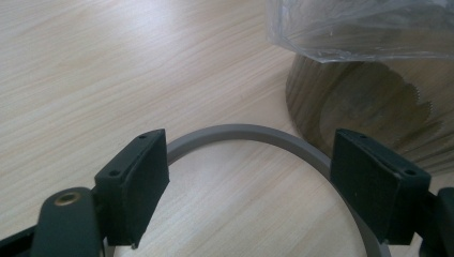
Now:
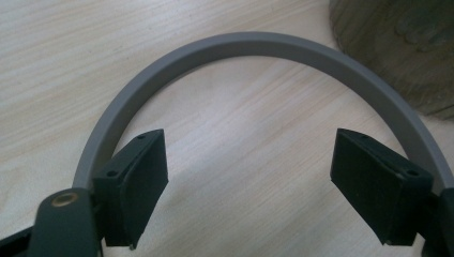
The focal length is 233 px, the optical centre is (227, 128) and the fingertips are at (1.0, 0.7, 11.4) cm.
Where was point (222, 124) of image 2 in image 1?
[204, 201]
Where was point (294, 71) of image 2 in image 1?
[260, 150]
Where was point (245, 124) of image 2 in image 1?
[222, 199]
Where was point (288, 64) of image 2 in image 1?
[255, 145]
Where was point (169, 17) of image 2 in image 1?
[160, 113]
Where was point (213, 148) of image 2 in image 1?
[197, 221]
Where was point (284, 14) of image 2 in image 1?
[251, 101]
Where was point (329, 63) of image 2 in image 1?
[286, 143]
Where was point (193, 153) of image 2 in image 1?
[182, 227]
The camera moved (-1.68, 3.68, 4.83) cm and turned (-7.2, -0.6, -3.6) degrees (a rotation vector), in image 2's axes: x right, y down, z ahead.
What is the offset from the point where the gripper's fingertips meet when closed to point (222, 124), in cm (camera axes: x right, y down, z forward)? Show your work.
Same point in image 1: (204, 201)
Lens distortion: small
With the camera's turn undone = (204, 201) rotated by (7.2, 0.6, 3.6) degrees = (204, 168)
Disparity in y = 168 - 124 = 44 px
Pixels from centre = 168 - 128 = 40 px
Depth = (focal length * move down - pixels from centre * move ahead) / disparity = (233 * 3.68 - 40 * 4.83) / 44 = (857.44 - 193.2) / 44 = 664.24 / 44 = 15.1 cm
Right of the camera = (x - centre x) * depth / focal length = (222 - 227) * 15.1 / 233 = -0.3 cm
Down from the camera = (y - centre y) * depth / focal length = (124 - 128) * 15.1 / 233 = -0.3 cm
From the fingertips = (right, down, depth) - fingertips = (-0.3, -0.3, 15.1) - (1.0, 0.7, 11.4) = (-1.3, -1.0, 3.7) cm
Is that point where the fingertips would close? no
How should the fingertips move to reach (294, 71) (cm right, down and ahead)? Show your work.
Same point in image 1: (260, 150)
Lens distortion: small
With the camera's turn undone = (260, 150) rotated by (7.2, 0.6, 3.6) degrees = (262, 123)
Disparity in y = 123 - 71 = 52 px
Pixels from centre = 123 - 128 = -5 px
Depth = (focal length * move down - pixels from centre * move ahead) / disparity = (233 * 3.68 - (-5) * 4.83) / 52 = (857.44 - (-24.15)) / 52 = 881.59 / 52 = 17.0 cm
Right of the camera = (x - centre x) * depth / focal length = (294 - 227) * 17.0 / 233 = 4.9 cm
Down from the camera = (y - centre y) * depth / focal length = (71 - 128) * 17.0 / 233 = -4.2 cm
From the fingertips = (right, down, depth) - fingertips = (4.9, -4.2, 17.0) - (1.0, 0.7, 11.4) = (3.9, -4.9, 5.6) cm
Is that point where the fingertips would close? no
